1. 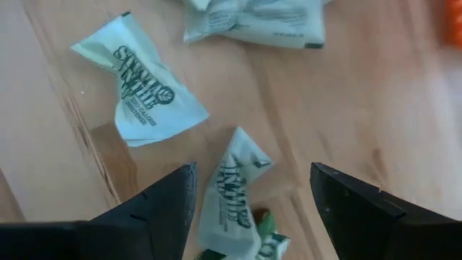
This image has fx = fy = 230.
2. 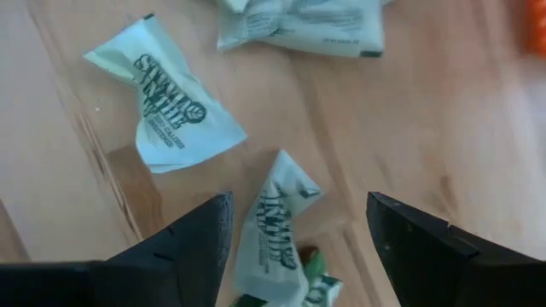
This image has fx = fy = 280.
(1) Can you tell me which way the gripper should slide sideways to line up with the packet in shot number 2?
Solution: Left
